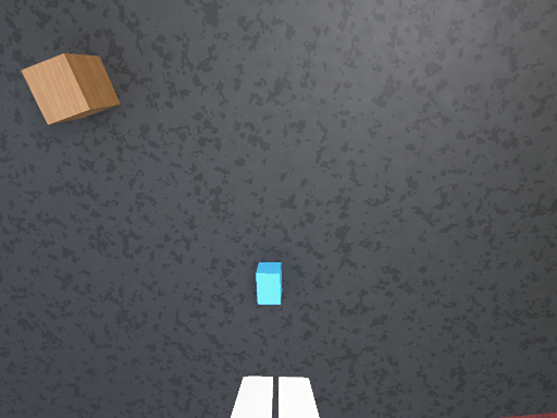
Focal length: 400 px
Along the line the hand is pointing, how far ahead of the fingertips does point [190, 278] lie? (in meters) About 0.327 metres along the axis.
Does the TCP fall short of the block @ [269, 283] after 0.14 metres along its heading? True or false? true
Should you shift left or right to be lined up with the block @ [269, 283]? It's left for the block @ [269, 283].
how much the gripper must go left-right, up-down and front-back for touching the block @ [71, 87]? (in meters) The block @ [71, 87] is 0.175 metres left, 0.053 metres up and 0.275 metres forward.
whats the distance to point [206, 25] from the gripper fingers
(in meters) About 0.349 metres from point [206, 25].
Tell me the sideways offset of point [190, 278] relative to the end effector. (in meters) Something like 0.102 metres left.
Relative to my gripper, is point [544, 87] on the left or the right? Looks like right.
